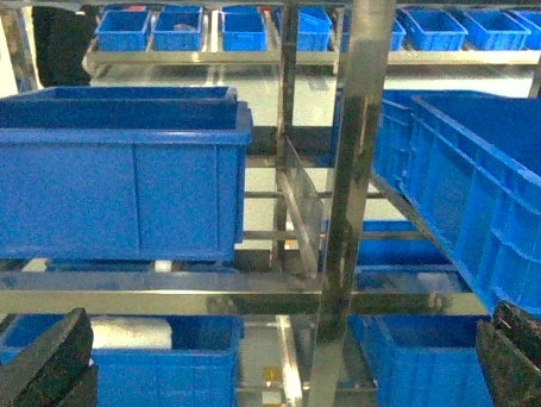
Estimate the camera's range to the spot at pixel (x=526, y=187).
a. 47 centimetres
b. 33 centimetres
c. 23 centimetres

a. 47 centimetres

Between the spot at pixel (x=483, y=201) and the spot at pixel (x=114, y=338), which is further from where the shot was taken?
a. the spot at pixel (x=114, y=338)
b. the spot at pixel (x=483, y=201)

a. the spot at pixel (x=114, y=338)

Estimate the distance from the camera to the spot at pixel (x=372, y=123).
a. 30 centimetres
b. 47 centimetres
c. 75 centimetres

b. 47 centimetres

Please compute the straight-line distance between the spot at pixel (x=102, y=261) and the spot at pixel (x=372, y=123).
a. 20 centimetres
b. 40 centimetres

b. 40 centimetres

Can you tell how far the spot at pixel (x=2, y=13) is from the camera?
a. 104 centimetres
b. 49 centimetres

a. 104 centimetres

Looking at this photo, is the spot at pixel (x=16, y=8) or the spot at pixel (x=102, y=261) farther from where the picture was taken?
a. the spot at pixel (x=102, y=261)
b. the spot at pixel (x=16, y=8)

b. the spot at pixel (x=16, y=8)

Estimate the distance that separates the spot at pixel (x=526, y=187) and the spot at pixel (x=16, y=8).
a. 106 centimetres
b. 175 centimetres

a. 106 centimetres

